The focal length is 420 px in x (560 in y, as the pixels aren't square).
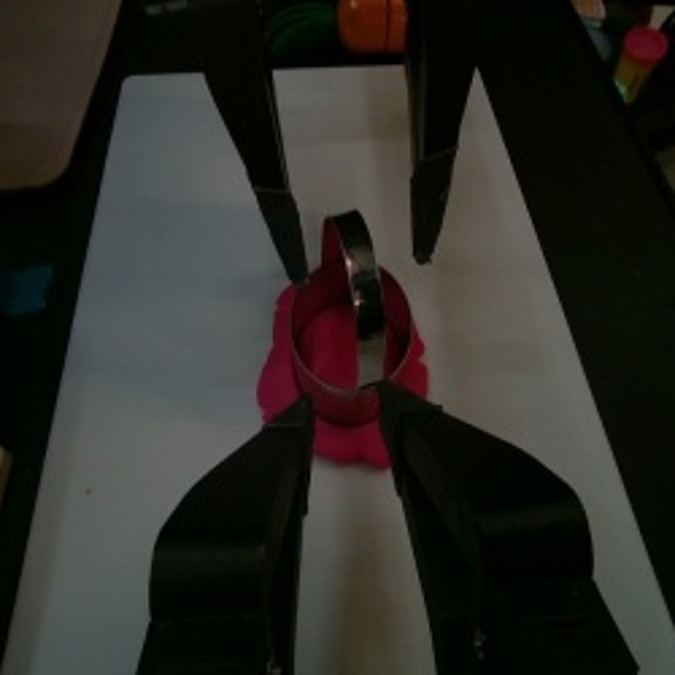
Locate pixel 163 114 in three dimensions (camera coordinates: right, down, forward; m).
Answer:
(-0.120, -0.115, 0.288)

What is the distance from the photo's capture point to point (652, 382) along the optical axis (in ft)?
0.718

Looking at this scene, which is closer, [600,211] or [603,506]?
[603,506]

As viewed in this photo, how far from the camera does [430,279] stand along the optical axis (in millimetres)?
240

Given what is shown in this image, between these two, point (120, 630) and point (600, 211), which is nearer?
point (120, 630)

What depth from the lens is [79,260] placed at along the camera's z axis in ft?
0.789

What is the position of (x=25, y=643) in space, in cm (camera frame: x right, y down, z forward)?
(-12.3, 9.1, 16.5)

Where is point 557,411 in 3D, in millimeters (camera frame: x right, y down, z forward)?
(111, 28, 210)

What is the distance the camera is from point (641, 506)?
193mm

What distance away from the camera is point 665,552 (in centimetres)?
18.6

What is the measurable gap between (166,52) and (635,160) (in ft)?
1.126

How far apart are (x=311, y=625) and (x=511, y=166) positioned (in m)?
0.240

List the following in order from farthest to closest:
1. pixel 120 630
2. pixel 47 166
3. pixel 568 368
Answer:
1. pixel 47 166
2. pixel 568 368
3. pixel 120 630

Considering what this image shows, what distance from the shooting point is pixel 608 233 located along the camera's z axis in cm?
25.8

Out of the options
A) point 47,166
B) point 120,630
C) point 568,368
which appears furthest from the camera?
point 47,166

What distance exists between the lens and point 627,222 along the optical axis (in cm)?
26.2

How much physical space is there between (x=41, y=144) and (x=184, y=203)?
10.9 centimetres

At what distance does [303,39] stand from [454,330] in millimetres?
189

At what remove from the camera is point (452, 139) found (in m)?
0.141

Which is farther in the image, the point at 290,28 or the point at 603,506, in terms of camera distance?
the point at 290,28

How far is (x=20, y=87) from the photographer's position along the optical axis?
297 millimetres

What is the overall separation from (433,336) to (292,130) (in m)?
0.145

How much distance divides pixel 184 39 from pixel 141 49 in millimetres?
33
